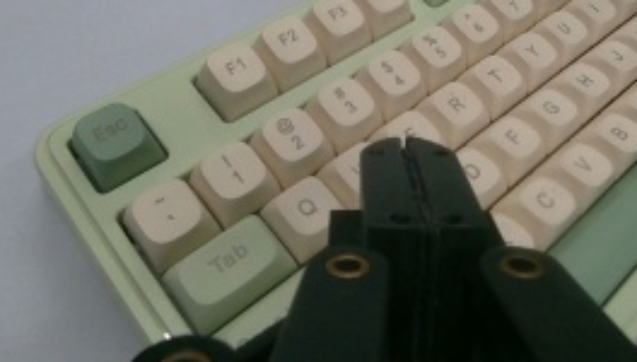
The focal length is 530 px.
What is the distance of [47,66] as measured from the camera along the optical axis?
0.20 metres

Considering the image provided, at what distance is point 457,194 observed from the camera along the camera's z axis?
8.1cm

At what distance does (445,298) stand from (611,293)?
0.08 m

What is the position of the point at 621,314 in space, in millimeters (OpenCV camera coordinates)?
(77, 34, 130)

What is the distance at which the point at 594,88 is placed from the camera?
0.16 meters

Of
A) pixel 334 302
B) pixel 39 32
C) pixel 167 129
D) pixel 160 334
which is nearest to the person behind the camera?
pixel 334 302

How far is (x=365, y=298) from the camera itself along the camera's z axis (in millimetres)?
63

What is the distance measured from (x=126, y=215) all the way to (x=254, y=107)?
0.05 meters

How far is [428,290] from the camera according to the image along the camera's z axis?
0.08 meters

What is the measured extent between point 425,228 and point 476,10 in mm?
122

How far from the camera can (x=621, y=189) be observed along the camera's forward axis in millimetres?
145

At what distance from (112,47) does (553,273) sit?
188mm

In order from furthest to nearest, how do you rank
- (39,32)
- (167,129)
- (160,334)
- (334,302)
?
(39,32) > (167,129) > (160,334) > (334,302)

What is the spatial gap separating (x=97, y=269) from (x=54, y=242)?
38 mm

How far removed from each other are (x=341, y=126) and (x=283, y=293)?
0.05 metres

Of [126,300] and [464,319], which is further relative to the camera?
[126,300]

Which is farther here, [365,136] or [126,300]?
[365,136]

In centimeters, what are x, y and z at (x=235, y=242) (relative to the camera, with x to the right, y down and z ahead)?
(-2.0, 1.5, 12.8)

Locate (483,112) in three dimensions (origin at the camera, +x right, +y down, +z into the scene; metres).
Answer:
(0.050, -0.021, 0.155)

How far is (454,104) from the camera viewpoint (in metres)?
0.15

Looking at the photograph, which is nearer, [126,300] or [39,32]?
[126,300]

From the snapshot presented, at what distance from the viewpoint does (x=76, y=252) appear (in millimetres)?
160

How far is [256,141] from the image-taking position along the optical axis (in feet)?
0.47
